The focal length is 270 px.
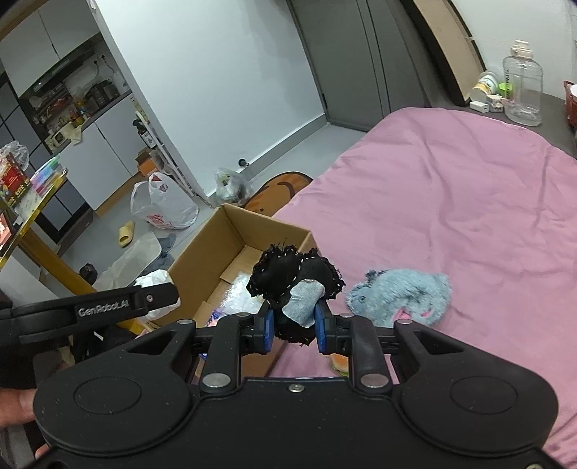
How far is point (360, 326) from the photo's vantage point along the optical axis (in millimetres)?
88

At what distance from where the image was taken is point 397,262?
33.2cm

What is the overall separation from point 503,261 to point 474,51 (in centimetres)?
87.4

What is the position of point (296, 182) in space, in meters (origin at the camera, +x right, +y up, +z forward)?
(-0.003, 0.272, 1.302)

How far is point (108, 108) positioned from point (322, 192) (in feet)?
7.26

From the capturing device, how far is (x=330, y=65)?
1257 mm

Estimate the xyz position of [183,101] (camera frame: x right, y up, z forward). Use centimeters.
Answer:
(-51.7, 62.1, 103.6)

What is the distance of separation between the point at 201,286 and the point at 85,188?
2221 mm

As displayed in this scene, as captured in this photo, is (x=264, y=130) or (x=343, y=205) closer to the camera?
(x=343, y=205)

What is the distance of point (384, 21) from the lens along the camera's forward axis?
0.83m

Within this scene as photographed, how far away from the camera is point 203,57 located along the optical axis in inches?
38.65

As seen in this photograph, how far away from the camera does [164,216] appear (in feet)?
4.03

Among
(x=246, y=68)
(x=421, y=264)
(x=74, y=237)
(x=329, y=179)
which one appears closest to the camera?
(x=421, y=264)

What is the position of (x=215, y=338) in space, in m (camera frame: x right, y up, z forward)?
(-0.025, -0.031, 0.076)

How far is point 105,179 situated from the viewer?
185.1 centimetres

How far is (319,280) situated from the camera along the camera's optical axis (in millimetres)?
125

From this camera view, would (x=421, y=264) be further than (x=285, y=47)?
No

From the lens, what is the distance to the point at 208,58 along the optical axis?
1.00m

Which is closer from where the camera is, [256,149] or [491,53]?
[491,53]

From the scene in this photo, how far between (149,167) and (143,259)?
0.71m

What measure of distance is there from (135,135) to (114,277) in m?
1.29

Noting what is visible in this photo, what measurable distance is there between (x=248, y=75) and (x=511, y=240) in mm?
1325

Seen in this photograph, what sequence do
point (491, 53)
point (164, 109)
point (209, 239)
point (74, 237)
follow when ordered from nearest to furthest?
point (209, 239) → point (491, 53) → point (164, 109) → point (74, 237)
